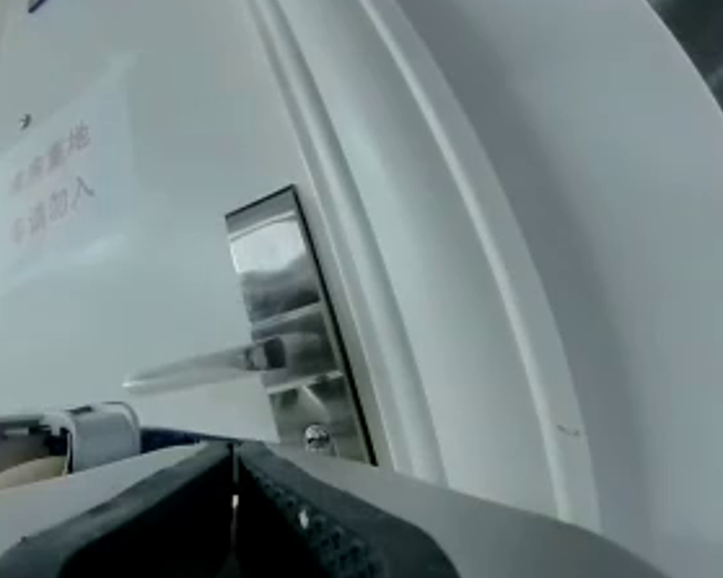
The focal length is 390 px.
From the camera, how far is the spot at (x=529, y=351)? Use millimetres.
approx. 223 mm

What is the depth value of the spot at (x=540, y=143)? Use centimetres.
approx. 25.1 cm

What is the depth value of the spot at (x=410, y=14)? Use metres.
approx. 0.266 m

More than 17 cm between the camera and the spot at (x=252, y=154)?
yes

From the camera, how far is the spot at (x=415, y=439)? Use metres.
approx. 0.248 m

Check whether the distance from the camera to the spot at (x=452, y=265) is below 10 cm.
no

